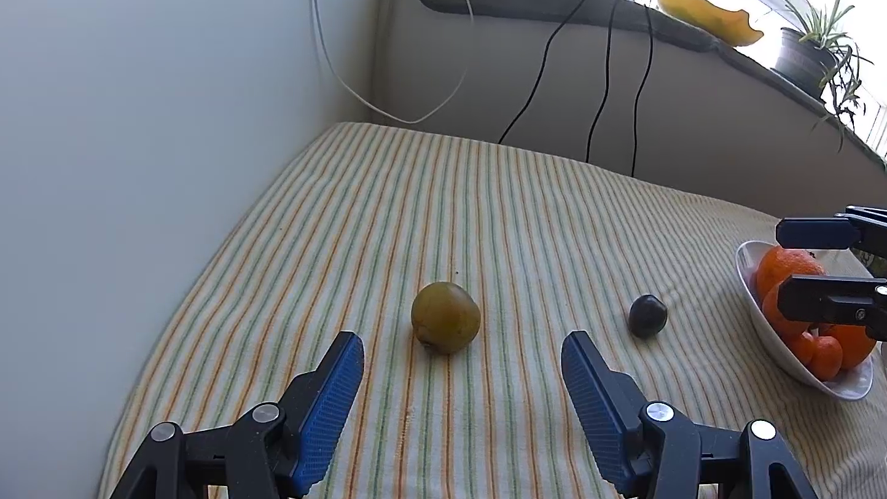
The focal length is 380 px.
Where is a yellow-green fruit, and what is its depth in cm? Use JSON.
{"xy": [445, 326], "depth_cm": 16.8}
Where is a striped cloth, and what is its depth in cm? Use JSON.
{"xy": [470, 212], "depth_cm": 27.3}
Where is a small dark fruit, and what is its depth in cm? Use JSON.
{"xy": [649, 315], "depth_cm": 20.2}
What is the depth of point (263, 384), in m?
0.143
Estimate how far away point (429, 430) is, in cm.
14.3
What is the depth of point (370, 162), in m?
0.309
